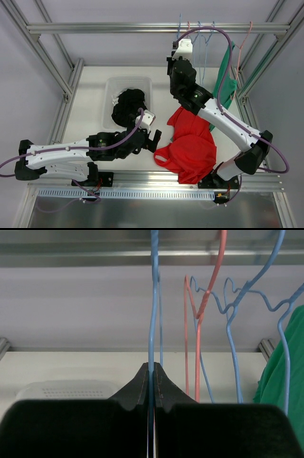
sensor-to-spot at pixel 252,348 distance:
72cm
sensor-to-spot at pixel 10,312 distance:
61cm
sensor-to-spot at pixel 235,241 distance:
15cm
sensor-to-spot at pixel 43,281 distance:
52cm
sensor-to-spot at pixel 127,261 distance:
16cm
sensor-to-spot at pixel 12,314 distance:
61cm
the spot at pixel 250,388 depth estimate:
60cm
